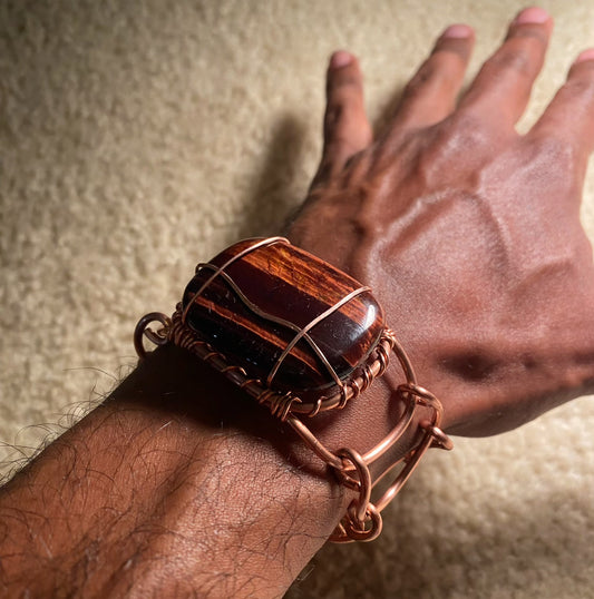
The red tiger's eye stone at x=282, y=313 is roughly 30 millimeters across.
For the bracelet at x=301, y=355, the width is 35 millimeters.
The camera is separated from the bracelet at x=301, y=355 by 252 millimeters.
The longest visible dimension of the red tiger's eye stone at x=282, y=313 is 44 millimeters.
